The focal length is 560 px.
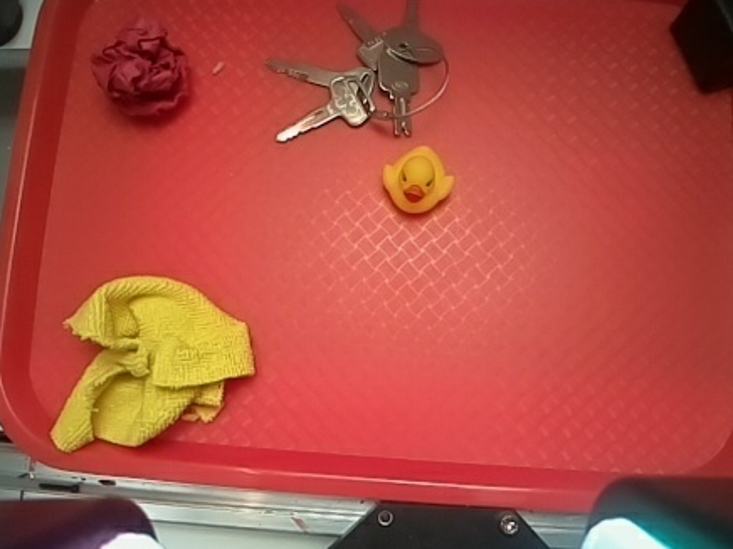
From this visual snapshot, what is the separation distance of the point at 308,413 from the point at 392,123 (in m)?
0.17

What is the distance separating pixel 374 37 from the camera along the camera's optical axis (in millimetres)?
325

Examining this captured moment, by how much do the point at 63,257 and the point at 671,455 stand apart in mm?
345

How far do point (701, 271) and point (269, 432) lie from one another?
24.7 centimetres

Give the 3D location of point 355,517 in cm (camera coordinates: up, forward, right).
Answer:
(-12.5, 27.4, -0.5)

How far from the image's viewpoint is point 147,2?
0.34 m

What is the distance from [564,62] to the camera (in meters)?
0.32

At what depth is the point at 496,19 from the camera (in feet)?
1.07

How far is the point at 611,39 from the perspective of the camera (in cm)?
32.3

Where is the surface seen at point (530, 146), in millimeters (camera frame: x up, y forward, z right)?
(70, 311, 90)

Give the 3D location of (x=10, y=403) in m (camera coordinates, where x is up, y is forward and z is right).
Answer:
(-0.066, 0.272, -0.185)

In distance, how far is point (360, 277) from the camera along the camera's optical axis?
299 mm

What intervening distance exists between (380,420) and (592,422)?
11.0 centimetres

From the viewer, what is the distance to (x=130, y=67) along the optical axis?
0.980 feet

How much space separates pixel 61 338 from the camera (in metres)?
0.29

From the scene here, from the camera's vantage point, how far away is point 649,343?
0.945 ft

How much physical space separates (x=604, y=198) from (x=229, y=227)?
0.20m

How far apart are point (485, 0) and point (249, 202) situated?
0.18 meters
